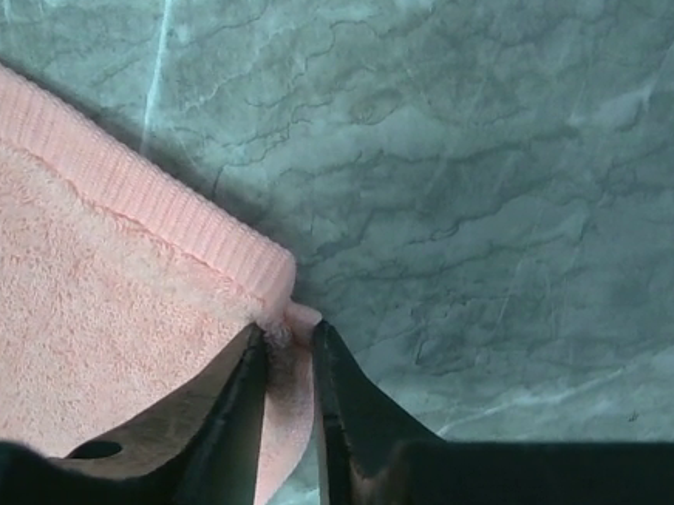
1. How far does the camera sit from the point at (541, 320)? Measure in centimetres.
About 14.9 cm.
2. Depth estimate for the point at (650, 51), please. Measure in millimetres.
About 124 mm.
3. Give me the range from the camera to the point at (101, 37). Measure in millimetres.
About 122 mm.
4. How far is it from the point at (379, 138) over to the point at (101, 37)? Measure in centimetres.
About 6.1 cm.
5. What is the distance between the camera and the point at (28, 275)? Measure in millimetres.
About 140 mm.
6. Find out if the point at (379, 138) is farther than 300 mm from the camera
No.
